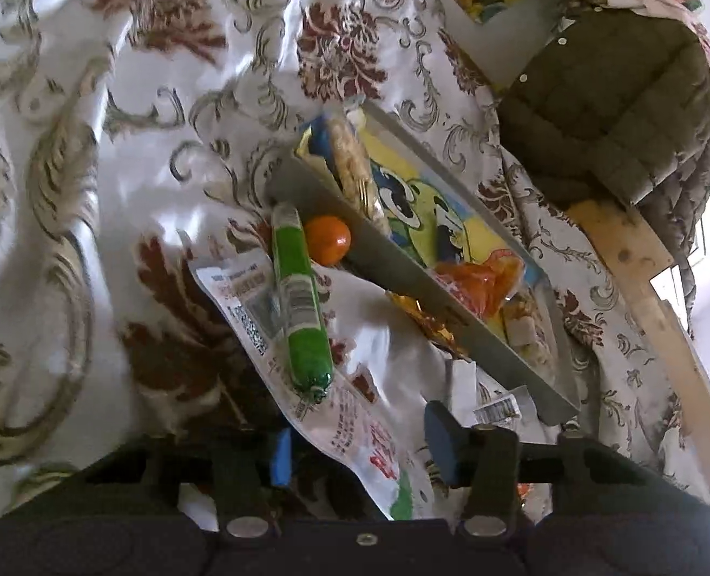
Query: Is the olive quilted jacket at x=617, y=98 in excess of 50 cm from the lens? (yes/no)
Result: Yes.
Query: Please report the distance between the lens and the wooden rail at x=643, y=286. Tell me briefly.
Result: 57.5 cm or so.
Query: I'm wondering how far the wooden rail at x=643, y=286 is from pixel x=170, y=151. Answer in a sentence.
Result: The distance is about 71.4 cm.
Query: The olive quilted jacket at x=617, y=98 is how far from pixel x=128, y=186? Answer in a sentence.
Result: It's about 89.3 cm.
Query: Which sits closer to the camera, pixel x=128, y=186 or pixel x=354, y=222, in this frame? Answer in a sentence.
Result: It looks like pixel x=128, y=186 is nearer.
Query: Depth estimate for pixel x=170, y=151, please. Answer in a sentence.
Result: It's about 20.5 cm away.
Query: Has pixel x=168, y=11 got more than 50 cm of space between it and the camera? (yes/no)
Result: No.
